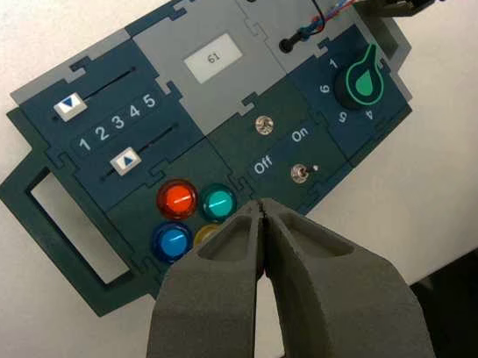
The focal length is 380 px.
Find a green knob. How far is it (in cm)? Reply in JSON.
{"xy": [362, 84], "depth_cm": 35.1}
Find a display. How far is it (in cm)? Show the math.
Location: (213, 62)
Edges: (205, 46), (221, 70)
Apparent size = √((221 − 205)² + (70 − 46)²) = 29 px
True size ≈ 2.5 cm
Distance = focal length × true size / apparent size = 380 × 2.5 / 29 = 32.8 cm
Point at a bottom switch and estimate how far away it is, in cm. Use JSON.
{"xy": [300, 172], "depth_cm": 34.1}
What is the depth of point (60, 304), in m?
0.335
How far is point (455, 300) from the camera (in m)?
1.027
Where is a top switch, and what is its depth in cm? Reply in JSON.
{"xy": [266, 123], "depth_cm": 33.7}
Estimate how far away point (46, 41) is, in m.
0.351
